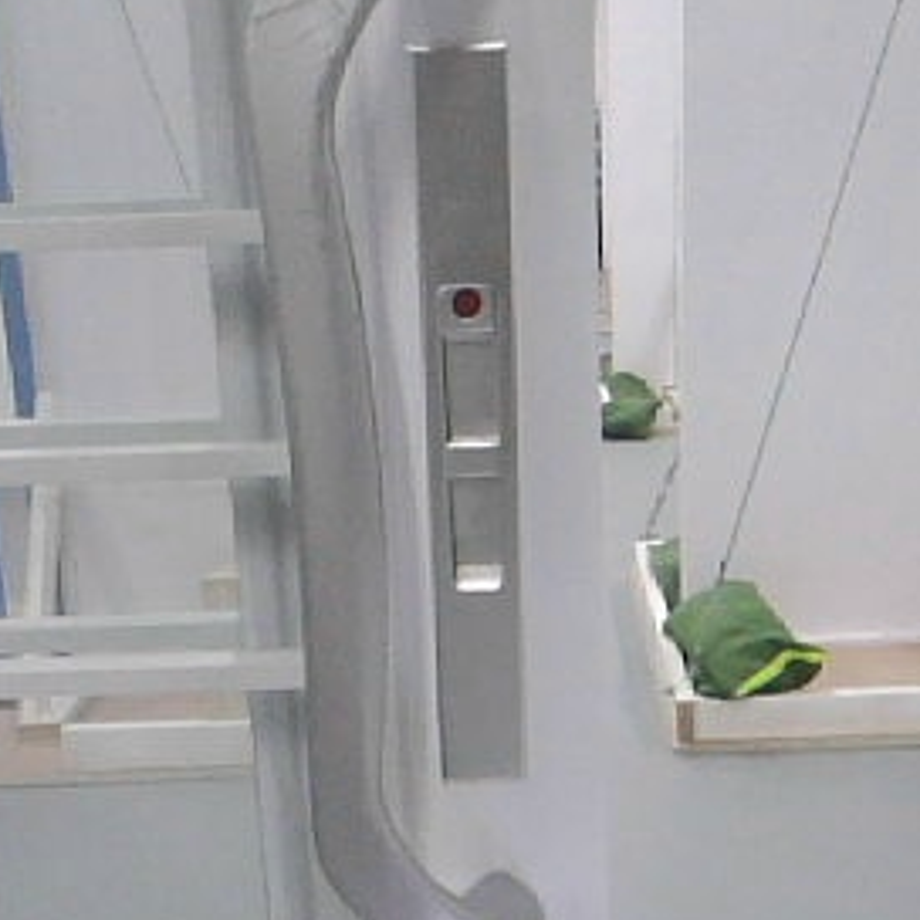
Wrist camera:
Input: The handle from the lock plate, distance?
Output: About 0.068 m.
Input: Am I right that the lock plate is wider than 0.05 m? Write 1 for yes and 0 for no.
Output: 0
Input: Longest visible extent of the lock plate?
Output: About 0.214 m.
